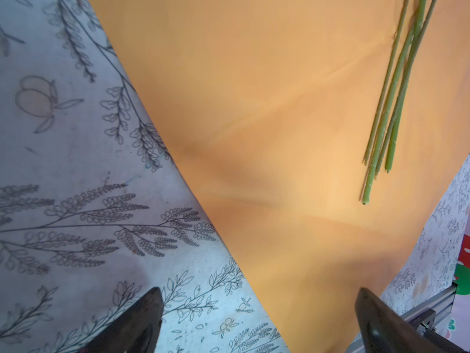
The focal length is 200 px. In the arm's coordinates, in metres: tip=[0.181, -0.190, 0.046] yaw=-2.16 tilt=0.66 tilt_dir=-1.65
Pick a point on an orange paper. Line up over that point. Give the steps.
Orange paper: at (257, 80)
Going straight down, the gripper lands at: (224, 261)
Gap right in the image ≈ 0.022 m
Gap up in the image ≈ 0.105 m
Image right, in the arm's axes = (cos(yaw), sin(yaw)) = (cos(-2.16), sin(-2.16)) = (-0.556, -0.831)
Image up, in the arm's axes = (-sin(yaw), cos(yaw)) = (0.831, -0.556)
Move = gap right × image right + gap up × image up = 0.022 × (-0.556, -0.831) + 0.105 × (0.831, -0.556) = (0.075, -0.077) m
Goal = tip + move = (0.181, -0.190) + (0.075, -0.077) = (0.256, -0.267) m
Distance to move = √(0.075² + (-0.077)²) = 0.107 m
Lined up to begin with (within 0.02 m)? 0.107 ≥ 0.02, so no
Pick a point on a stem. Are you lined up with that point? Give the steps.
Stem: at (396, 115)
Going straight down, the gripper lands at: (224, 261)
Gap right in the image ≈ 0.202 m
Gap up in the image ≈ 0.100 m
Image right, in the arm's axes = (cos(yaw), sin(yaw)) = (cos(-2.16), sin(-2.16)) = (-0.556, -0.831)
Image up, in the arm's axes = (-sin(yaw), cos(yaw)) = (0.831, -0.556)
Move = gap right × image right + gap up × image up = 0.202 × (-0.556, -0.831) + 0.100 × (0.831, -0.556) = (-0.029, -0.223) m
Goal = tip + move = (0.181, -0.190) + (-0.029, -0.223) = (0.152, -0.413) m
Distance to move = √((-0.029)² + (-0.223)²) = 0.225 m
Lined up (within 0.02 m)? 0.225 ≥ 0.02, so no
